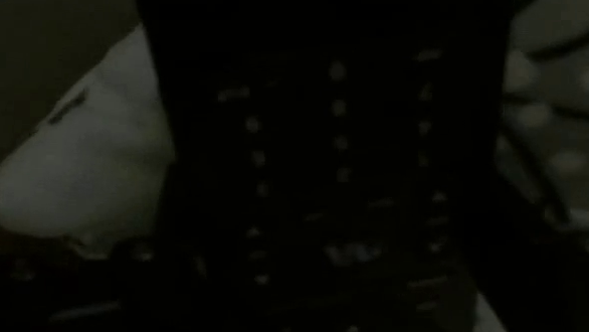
How long would a straight line from the spot at pixel x=5, y=135 to the spot at pixel x=38, y=169 be in centimetres?
Approx. 6.5 cm.

In terms of distance from the camera, by what margin does the spot at pixel x=5, y=135 exceed the spot at pixel x=585, y=172 in centimetres?
Approx. 4.5 cm.

I'd like the distance from the camera to the spot at pixel x=530, y=161. In centimetres, please.
Approx. 17.5 cm.

Estimate how far from the lens the spot at pixel x=583, y=204 is. In centimetres, please.
Approx. 17.8 cm.

